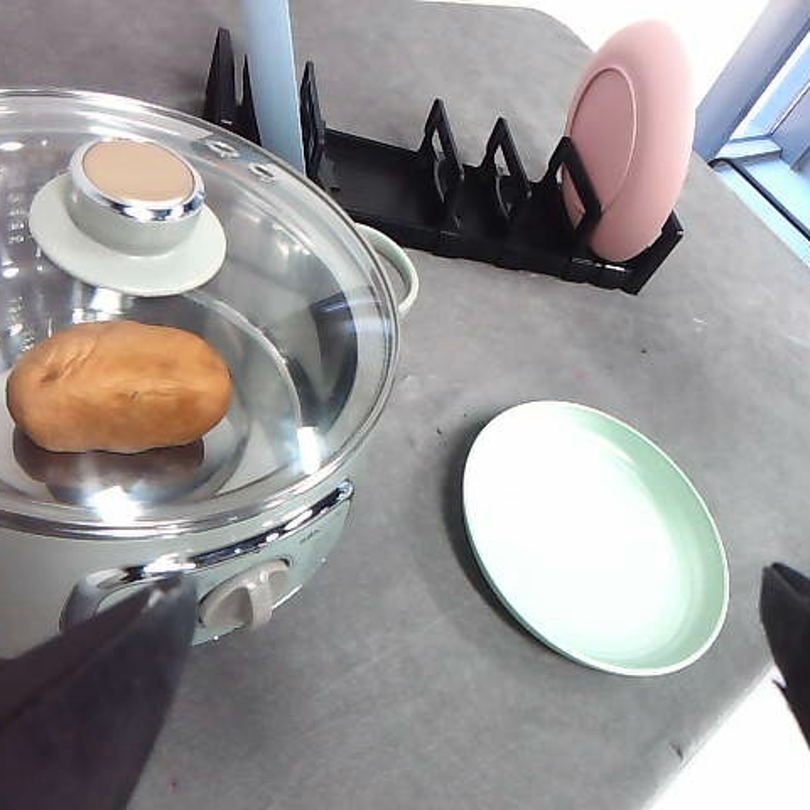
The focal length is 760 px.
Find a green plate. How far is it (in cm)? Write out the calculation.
Pixel: (594, 532)
Edges: (482, 428), (706, 652)
Span in the image = sqrt((706 - 482)^2 + (652 - 428)^2) = 317 px
Real span ≈ 20.7 cm
Depth = focal length * real span / span in the image = 760 * 20.7 / 317 = 49.6 cm
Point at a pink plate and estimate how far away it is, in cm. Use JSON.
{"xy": [625, 135], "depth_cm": 63.9}
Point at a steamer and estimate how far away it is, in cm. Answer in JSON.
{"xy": [144, 338], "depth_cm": 35.8}
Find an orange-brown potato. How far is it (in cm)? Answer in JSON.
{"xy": [118, 387], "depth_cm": 34.2}
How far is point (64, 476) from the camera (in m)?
0.363
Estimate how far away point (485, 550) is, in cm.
48.6
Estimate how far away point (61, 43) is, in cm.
62.2
